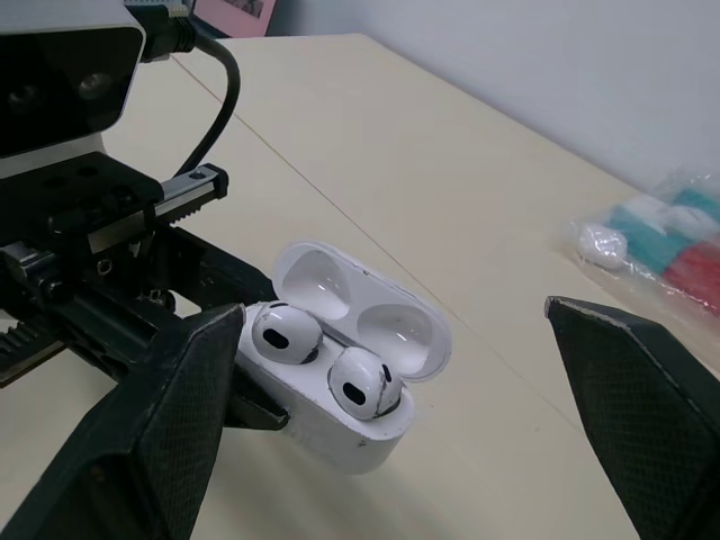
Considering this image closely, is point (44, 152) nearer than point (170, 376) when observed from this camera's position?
No

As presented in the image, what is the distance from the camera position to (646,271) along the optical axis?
384mm

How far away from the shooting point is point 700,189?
48.3 centimetres

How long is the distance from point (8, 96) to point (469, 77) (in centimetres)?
68.8

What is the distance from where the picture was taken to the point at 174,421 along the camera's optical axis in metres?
0.064

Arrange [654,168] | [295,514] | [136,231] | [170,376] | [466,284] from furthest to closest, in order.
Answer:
1. [654,168]
2. [466,284]
3. [295,514]
4. [136,231]
5. [170,376]

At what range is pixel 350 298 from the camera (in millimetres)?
113

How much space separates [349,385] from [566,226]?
0.424m

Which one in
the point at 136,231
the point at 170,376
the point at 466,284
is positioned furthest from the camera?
the point at 466,284

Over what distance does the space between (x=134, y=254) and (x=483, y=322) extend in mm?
253

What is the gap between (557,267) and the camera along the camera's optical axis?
1.320 feet

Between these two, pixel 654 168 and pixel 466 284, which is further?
pixel 654 168

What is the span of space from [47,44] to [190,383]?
8.5 centimetres

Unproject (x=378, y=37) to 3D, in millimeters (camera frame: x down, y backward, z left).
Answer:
(-426, -785, -29)

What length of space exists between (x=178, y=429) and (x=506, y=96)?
696 mm

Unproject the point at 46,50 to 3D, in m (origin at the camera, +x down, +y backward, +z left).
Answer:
(-0.050, -0.097, 0.071)

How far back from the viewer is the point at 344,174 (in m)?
0.437

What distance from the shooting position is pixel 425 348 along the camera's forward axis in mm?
106

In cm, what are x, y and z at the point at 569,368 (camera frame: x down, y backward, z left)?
(2.0, -9.1, -4.3)

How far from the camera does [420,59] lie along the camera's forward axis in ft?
2.423

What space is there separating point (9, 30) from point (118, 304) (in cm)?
6.5

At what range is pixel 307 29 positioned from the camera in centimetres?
90.0
